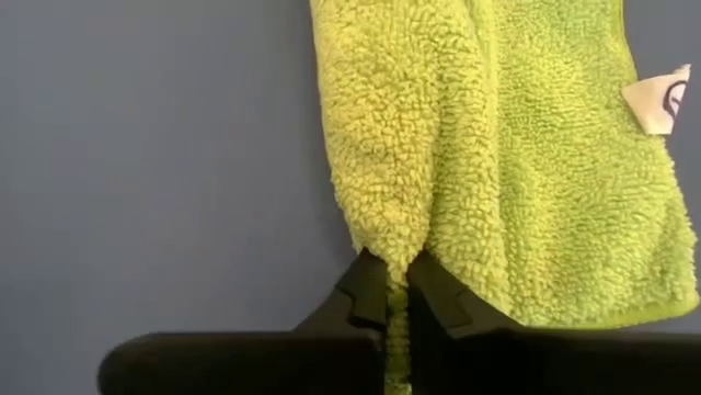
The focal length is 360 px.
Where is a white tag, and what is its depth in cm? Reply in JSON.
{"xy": [653, 97], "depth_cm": 12.9}
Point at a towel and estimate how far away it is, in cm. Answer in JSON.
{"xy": [575, 190], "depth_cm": 12.2}
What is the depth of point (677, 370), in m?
0.034
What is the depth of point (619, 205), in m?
0.119
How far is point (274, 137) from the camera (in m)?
0.137
